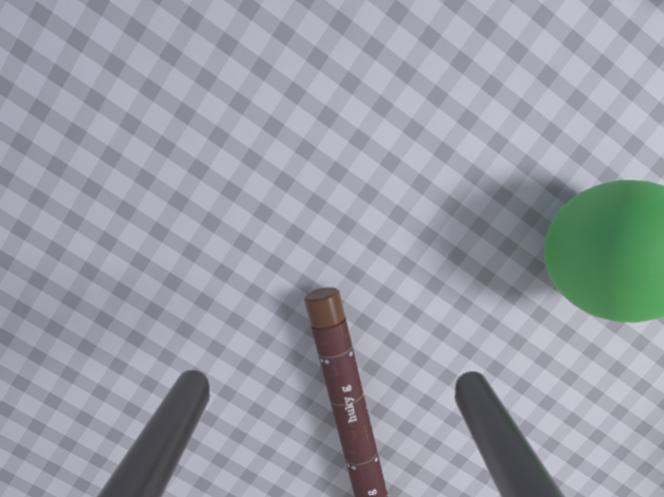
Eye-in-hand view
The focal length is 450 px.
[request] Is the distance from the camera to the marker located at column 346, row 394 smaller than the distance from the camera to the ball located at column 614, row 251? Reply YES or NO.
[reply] NO
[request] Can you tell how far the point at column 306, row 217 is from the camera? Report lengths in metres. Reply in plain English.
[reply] The camera is 0.20 metres from the point at column 306, row 217.
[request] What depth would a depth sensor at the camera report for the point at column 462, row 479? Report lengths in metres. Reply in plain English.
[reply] 0.23 metres.
